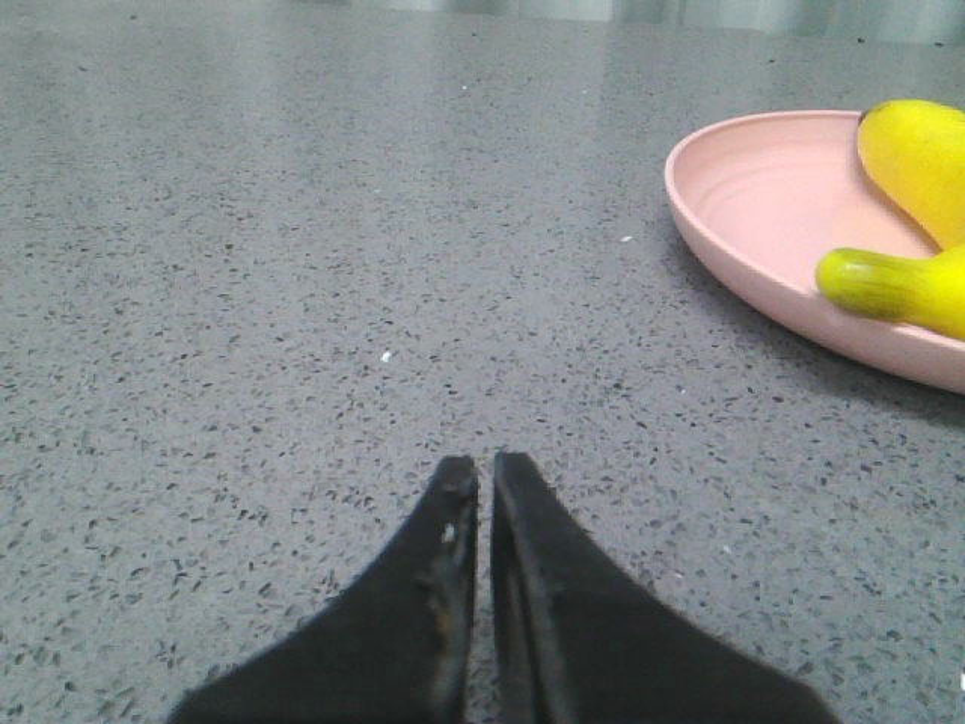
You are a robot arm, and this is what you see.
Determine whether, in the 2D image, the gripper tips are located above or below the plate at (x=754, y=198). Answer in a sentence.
In the 2D image, the gripper tips are below the plate at (x=754, y=198).
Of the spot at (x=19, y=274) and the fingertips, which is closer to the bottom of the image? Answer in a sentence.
The fingertips are closer to the bottom edge than the spot at (x=19, y=274).
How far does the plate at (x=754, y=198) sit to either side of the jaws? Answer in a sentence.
The arm's lateral step to align the jaws with the plate at (x=754, y=198) is 0.116m to the right.
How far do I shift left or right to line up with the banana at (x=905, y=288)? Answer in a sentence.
Compared with the fingertips, the banana at (x=905, y=288) sits off to the side by 0.108m to the right.
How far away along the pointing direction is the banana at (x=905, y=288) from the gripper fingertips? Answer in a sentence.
The fingertips would draw level with the banana at (x=905, y=288) after a forward move of 0.083m.
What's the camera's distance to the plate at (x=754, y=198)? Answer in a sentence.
The distance from the camera to the plate at (x=754, y=198) is 0.311m.
